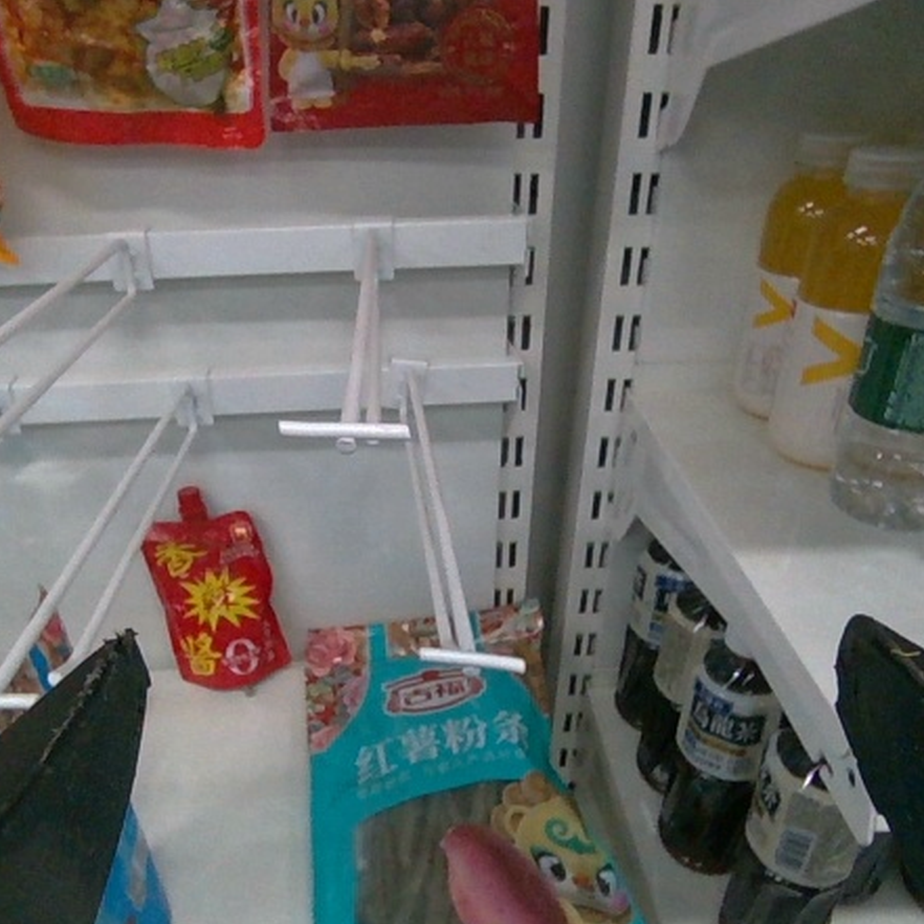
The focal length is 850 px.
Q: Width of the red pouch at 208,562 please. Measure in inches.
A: Approximately 3.5 inches.
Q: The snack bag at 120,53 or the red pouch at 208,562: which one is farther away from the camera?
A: The red pouch is the farther one.
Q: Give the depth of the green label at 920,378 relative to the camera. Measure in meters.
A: Approximately 0.415 meters.
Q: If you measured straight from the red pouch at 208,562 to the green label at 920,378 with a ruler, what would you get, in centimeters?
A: That's roughly 48.8 centimeters.
